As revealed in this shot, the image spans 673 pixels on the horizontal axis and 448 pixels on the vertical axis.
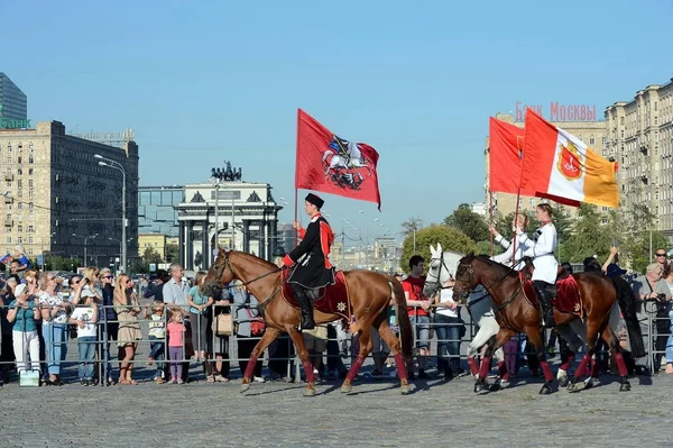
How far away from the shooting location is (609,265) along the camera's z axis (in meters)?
21.4

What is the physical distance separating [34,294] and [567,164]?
8.75 metres

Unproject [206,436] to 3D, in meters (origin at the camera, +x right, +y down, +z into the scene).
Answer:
(-1.36, 2.22, 13.58)

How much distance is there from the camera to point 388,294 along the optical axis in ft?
60.0

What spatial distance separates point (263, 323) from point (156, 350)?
1785mm

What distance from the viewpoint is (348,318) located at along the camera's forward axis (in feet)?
59.5

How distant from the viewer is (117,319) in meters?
21.0

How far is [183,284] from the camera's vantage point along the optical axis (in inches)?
866

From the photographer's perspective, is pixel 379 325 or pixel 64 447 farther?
pixel 379 325

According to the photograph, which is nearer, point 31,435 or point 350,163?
point 31,435

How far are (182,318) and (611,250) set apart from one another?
6917 millimetres

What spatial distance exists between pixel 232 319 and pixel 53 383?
302cm

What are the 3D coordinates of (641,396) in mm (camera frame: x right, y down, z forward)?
(4037, 2290, 17156)

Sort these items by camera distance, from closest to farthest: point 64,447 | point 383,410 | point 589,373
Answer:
point 64,447 → point 383,410 → point 589,373

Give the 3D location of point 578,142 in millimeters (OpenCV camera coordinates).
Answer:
(3793, -1285, 20312)

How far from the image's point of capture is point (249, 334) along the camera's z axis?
68.2ft

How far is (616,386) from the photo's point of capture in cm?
1880

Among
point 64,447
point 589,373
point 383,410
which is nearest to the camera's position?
point 64,447

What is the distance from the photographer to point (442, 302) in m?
20.5

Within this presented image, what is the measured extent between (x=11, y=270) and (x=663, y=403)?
12.6 meters

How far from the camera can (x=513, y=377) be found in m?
20.5

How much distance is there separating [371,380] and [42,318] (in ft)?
17.8

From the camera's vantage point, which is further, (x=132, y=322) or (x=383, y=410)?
(x=132, y=322)
